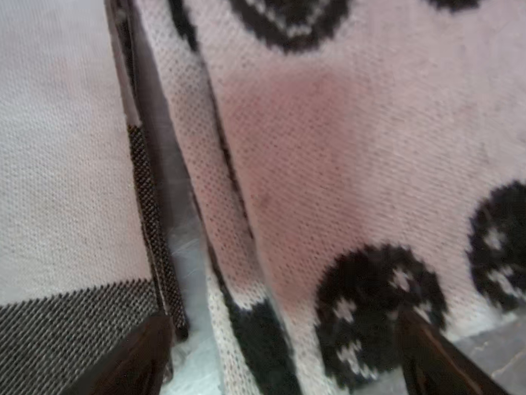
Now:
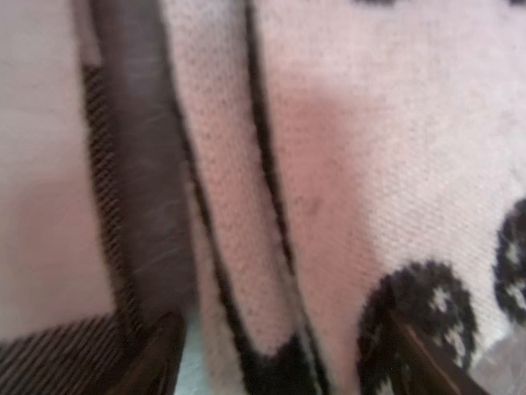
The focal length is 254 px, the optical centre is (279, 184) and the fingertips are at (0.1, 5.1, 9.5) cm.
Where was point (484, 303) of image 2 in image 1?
[456, 285]
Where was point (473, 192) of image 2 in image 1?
[430, 183]
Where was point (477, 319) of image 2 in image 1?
[447, 300]
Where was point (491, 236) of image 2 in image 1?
[461, 223]
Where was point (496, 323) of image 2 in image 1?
[474, 306]
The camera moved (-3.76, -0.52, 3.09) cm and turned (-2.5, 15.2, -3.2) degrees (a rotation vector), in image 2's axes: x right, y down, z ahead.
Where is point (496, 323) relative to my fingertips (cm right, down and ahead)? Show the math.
Same point in image 1: (474, 306)
Lens distortion: small
With the camera's turn undone = (474, 306) rotated by (2.5, -15.2, 3.2) degrees = (376, 284)
Parallax in x = 376 - 496 = -120 px
Pixels from centre = 376 - 279 = 97 px
Depth = (focal length * move right - pixels from centre * move ahead) / parallax = (254 * (-3.76) - 97 * 3.09) / (-120) = (-955.04 - 299.73) / (-120) = -1254.77 / (-120) = 10.5 cm
Right of the camera ≈ 9.0 cm
Down from the camera ≈ 5.4 cm
From the fingertips = (right, down, depth) - fingertips = (9.0, 5.4, 10.5) - (0.1, 5.1, 9.5) = (8.9, 0.3, 1.0) cm
Is that point where the fingertips would close? no
